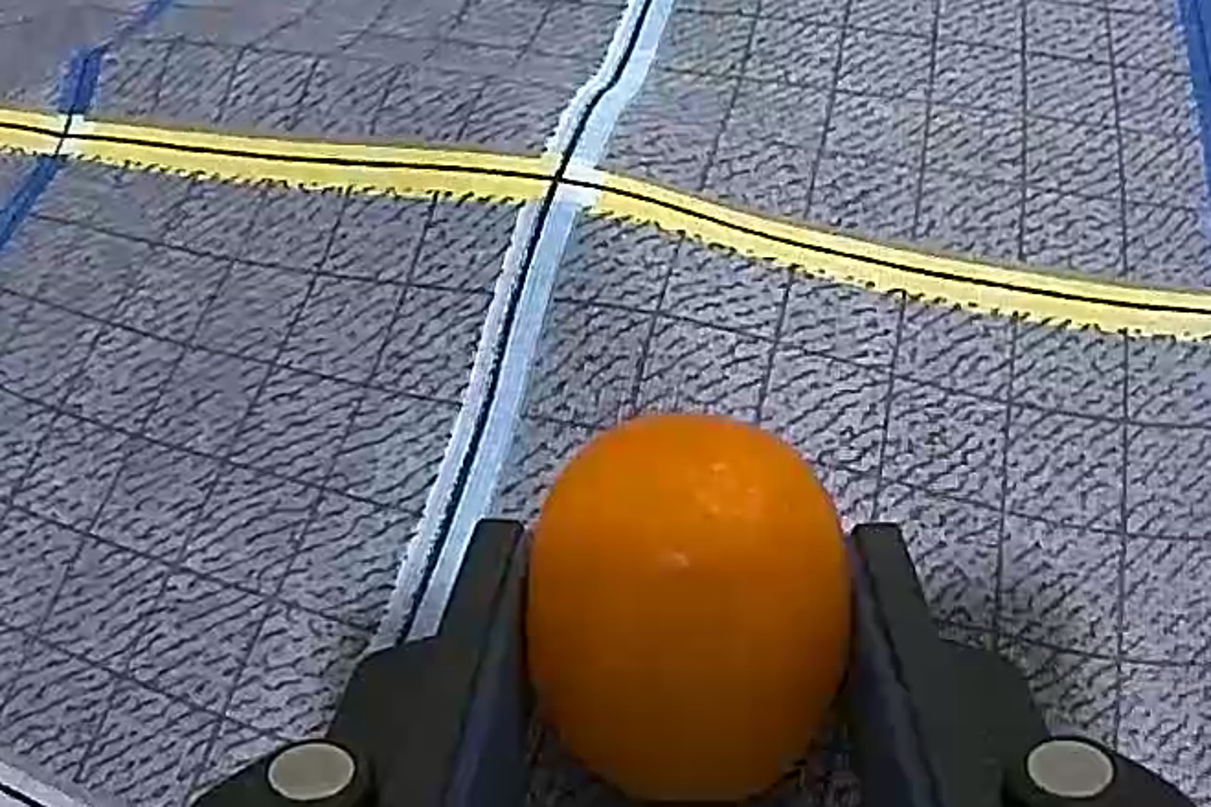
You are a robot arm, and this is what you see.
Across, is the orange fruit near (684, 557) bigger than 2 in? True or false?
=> False.
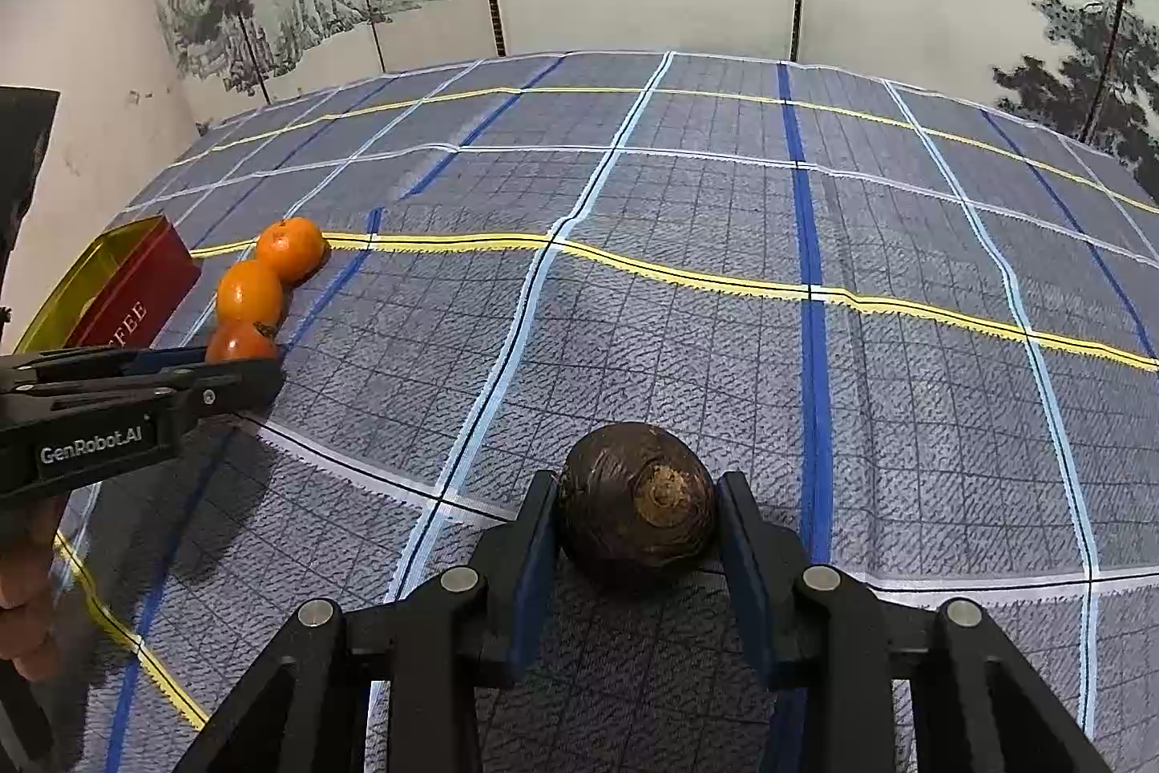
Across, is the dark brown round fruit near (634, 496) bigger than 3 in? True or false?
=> False.
